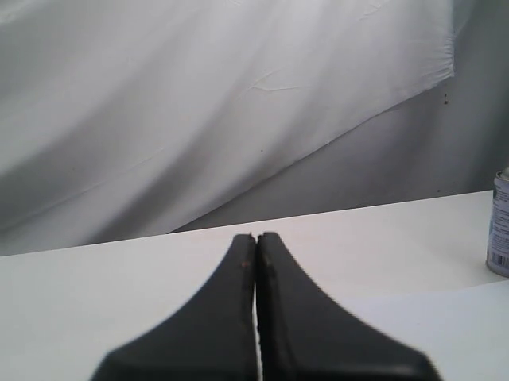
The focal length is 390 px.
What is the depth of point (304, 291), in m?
0.083
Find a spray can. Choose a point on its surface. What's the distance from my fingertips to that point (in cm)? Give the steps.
Where the fingertips would meet: at (258, 276), depth ≈ 12.0 cm
Spray can: at (500, 224), depth ≈ 50.6 cm
Forward = object depth - fingertip depth = 50.6 - 12.0 = 38.6 cm
Right of the fingertips ≈ 31.5 cm
Down from the fingertips ≈ 3.4 cm
Total distance = √(forward² + right² + down²) = √(38.6² + 31.5² + 3.4²) = 49.9 cm
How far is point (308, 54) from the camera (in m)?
0.894
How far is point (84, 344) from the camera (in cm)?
46.2
